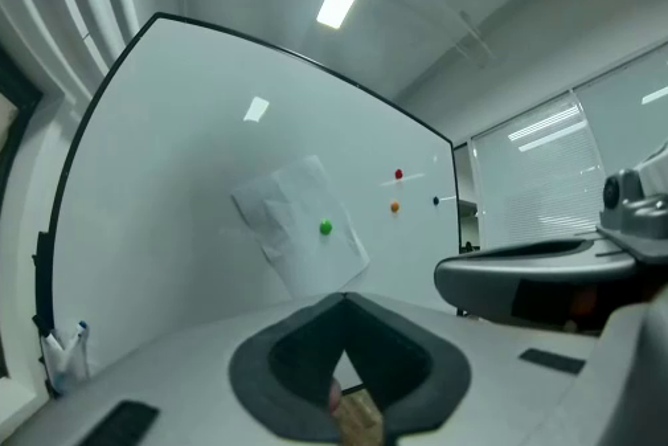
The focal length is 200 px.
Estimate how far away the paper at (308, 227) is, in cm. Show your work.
Physical size: about 20.5 cm
Endpoints: (262, 251), (344, 210)
Size in pixels = sqrt((344 - 262)^2 + (251 - 210)^2) = 92 px
Depth = focal length * physical size / size in pixels = 200 * 20.5 / 92 = 44.6 cm
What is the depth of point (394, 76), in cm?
233.9
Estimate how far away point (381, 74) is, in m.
2.330
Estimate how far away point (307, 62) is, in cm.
50.8
